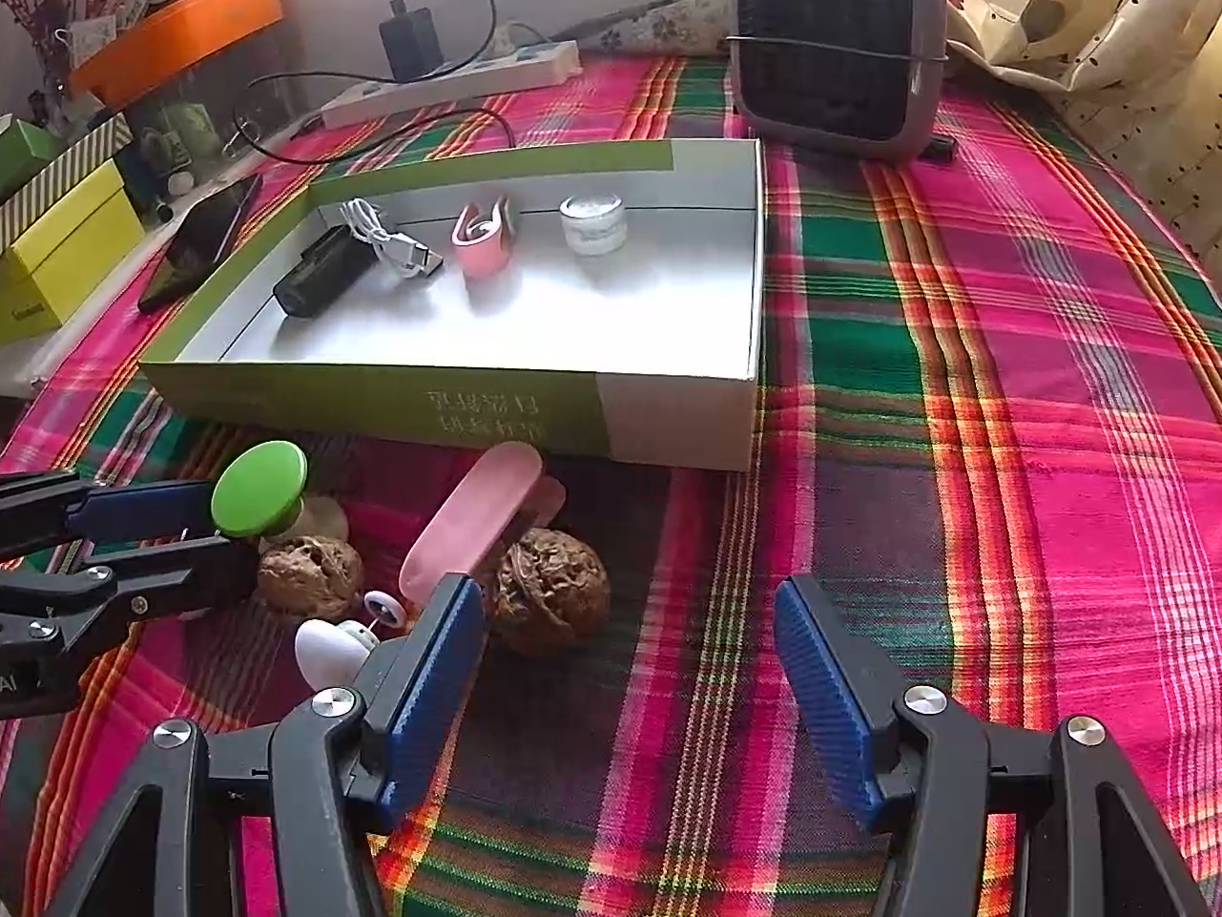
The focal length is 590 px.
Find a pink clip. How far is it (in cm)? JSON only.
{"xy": [507, 496], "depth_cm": 13.7}
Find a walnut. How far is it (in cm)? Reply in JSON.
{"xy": [549, 591], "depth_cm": 12.0}
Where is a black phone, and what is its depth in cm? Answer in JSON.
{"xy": [205, 238], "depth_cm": 32.6}
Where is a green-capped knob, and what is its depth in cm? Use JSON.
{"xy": [258, 491], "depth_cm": 13.8}
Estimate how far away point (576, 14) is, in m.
0.479
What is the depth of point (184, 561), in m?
0.119
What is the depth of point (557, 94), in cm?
40.9
